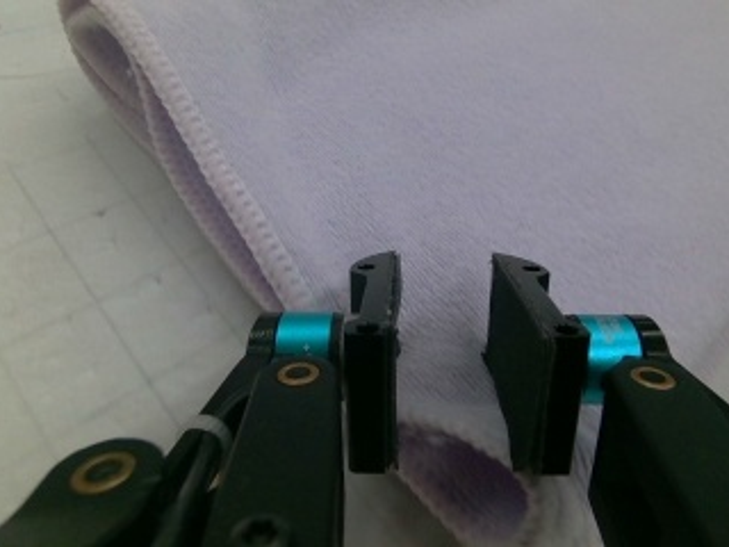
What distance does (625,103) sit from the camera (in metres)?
0.187

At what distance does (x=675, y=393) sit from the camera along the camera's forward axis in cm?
6.3

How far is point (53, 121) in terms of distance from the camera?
0.144m

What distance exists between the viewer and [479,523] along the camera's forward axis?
0.081 metres

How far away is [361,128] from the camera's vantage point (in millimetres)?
144

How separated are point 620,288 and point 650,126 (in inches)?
3.59

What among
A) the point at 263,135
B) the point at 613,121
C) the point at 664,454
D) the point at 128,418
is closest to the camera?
the point at 664,454

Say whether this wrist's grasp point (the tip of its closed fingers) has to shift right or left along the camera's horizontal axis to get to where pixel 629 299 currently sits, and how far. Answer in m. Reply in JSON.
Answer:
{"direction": "right", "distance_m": 0.054}

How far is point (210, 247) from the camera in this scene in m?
0.128

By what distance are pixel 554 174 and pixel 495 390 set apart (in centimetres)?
9.1

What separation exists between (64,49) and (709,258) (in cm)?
21.6

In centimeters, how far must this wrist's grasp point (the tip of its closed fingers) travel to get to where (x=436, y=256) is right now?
1.3

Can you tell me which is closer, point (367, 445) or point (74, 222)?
point (367, 445)

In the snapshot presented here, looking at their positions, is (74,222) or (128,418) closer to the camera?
(128,418)

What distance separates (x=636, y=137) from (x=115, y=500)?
0.194 metres

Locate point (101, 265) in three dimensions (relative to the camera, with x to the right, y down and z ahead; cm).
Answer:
(-6.2, -0.2, 12.1)

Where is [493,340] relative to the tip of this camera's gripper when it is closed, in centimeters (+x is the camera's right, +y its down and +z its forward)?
(0.8, 0.6, -1.8)

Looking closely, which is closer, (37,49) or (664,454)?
(664,454)

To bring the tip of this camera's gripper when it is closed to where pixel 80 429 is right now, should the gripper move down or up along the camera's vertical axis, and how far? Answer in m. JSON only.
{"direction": "down", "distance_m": 0.023}

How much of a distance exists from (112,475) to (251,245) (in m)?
0.049

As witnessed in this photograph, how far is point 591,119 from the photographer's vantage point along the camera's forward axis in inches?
6.97

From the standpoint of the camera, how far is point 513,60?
0.597 feet

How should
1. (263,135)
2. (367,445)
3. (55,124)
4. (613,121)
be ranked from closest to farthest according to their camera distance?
(367,445), (263,135), (55,124), (613,121)

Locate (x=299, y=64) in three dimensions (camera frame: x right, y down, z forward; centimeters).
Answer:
(-1.9, -6.3, 15.0)

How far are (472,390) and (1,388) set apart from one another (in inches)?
3.66

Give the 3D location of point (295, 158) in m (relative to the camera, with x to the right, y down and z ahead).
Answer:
(-0.017, -0.029, 0.127)

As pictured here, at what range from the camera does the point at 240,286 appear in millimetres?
120
